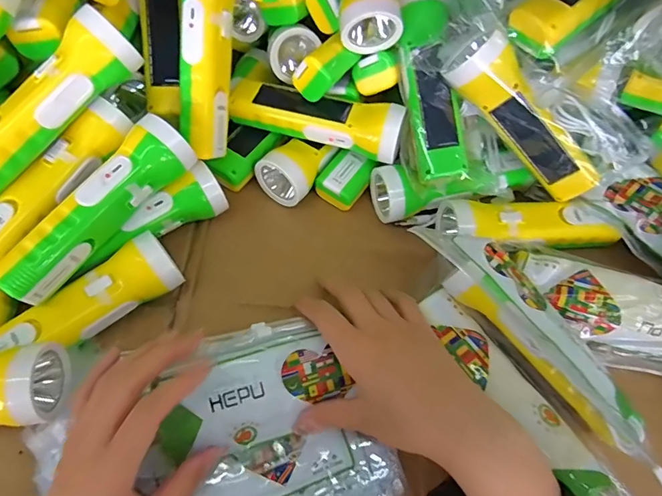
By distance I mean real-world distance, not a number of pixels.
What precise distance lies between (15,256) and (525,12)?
412 millimetres

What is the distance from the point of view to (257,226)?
0.423m

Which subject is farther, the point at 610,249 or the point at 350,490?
the point at 610,249

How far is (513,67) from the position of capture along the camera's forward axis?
340 millimetres

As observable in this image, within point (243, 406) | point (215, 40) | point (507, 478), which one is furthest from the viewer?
point (215, 40)

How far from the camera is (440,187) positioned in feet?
1.303

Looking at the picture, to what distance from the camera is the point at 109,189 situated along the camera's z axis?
1.074 ft

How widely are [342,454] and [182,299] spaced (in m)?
0.186

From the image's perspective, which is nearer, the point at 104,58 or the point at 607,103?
the point at 104,58

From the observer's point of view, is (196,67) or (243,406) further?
(196,67)

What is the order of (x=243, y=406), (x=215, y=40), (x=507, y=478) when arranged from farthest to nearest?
1. (x=215, y=40)
2. (x=243, y=406)
3. (x=507, y=478)

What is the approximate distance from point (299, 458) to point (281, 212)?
0.223m

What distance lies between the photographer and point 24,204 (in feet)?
1.080

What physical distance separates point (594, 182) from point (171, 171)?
1.202ft

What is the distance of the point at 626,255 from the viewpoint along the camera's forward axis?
40.0cm

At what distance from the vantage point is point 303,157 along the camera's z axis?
0.416m

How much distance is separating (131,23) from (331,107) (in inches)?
7.73

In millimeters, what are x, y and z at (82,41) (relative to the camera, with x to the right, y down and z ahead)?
(-181, -150, 315)

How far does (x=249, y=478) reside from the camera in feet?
1.025

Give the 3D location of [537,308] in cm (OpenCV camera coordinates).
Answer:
(15.1, 4.4, 31.5)

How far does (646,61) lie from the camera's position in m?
0.302

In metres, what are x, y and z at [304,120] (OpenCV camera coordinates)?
(-0.024, -0.118, 0.399)

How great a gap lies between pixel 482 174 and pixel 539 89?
8.3 cm
